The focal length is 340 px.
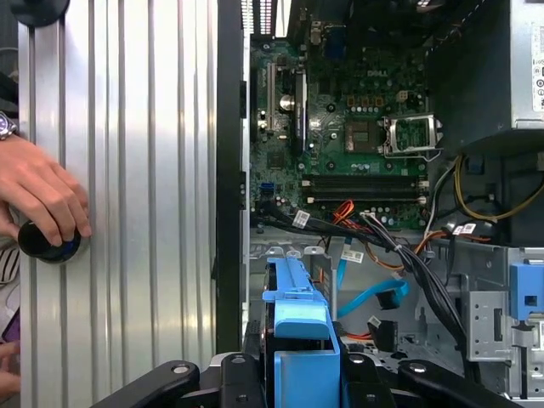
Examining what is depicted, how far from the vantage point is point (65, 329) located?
1.468 ft

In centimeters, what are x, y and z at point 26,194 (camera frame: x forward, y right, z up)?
(37.2, -27.1, 1.5)

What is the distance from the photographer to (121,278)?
0.445 m

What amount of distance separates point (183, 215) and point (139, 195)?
6.3 cm

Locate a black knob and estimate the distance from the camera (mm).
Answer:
(48, 246), 394 mm

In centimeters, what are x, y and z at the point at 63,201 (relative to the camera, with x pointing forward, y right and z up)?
(39.1, -24.1, 0.8)

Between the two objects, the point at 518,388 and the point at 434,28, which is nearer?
the point at 518,388

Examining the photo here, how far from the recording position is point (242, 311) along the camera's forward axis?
277mm

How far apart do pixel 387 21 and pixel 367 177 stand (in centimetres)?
17.5

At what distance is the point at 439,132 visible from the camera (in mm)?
411

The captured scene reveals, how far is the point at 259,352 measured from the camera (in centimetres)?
12.5

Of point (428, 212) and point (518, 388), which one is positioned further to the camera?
point (428, 212)

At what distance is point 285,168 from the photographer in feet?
1.417

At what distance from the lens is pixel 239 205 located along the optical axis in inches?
10.76

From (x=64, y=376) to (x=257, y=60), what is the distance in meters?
0.488

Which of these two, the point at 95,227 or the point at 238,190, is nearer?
the point at 238,190

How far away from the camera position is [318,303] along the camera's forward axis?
12.8cm

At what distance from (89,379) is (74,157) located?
0.295 m
